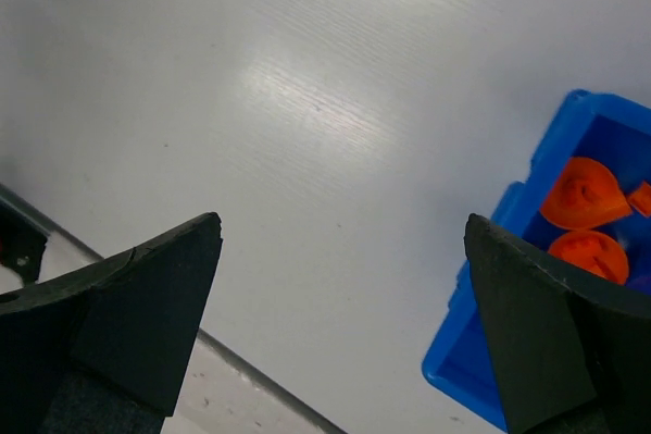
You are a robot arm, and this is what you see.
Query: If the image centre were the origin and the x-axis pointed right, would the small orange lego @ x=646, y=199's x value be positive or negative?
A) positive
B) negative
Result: A)
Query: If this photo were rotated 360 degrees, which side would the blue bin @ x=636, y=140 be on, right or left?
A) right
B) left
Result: A)
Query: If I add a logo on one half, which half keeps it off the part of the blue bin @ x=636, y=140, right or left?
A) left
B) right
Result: A)
